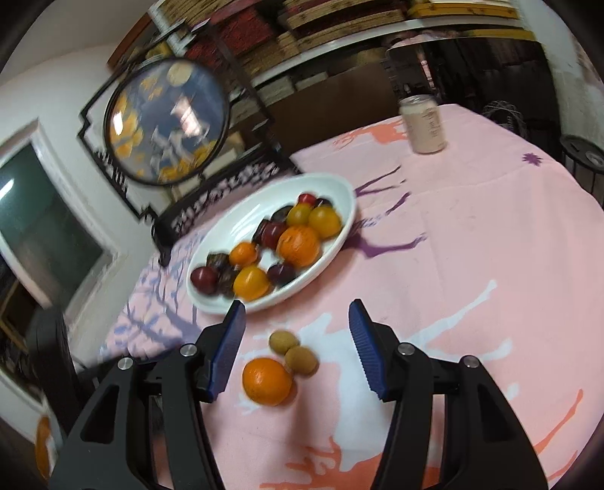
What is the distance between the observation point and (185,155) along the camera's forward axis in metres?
0.438

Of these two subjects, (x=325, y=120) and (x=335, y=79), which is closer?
(x=335, y=79)

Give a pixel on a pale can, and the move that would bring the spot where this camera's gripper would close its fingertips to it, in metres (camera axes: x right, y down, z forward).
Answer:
(423, 123), offset (0.188, -0.223, 0.150)

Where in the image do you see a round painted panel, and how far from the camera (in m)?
[166, 123], 0.388 m

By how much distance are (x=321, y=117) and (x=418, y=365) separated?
3.820 feet

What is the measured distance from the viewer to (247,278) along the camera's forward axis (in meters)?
0.233

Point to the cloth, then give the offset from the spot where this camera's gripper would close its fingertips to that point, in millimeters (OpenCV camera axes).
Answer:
(472,245), offset (157, -37, 39)

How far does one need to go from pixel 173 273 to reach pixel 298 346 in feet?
1.200

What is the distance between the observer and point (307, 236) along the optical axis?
238 millimetres

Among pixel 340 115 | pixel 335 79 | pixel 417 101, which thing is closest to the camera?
pixel 417 101

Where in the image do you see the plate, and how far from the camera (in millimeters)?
(242, 211), 400 millimeters

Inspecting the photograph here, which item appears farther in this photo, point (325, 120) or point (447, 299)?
point (325, 120)

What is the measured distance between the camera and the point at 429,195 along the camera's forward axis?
24.3 centimetres

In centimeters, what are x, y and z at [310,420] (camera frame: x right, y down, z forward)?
(0.9, 12.9, 13.6)

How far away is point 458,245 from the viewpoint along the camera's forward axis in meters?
0.177

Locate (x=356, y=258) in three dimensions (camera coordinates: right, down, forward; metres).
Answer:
(0.060, 0.013, 0.236)

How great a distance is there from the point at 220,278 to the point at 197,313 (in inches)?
2.86

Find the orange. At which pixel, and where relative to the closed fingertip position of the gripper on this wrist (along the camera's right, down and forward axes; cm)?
(267, 382), offset (-2.4, 6.2, 1.8)

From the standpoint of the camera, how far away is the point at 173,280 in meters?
0.409

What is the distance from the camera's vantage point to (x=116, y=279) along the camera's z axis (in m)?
1.044

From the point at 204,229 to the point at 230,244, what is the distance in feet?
0.531

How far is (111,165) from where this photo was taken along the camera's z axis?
0.390 meters
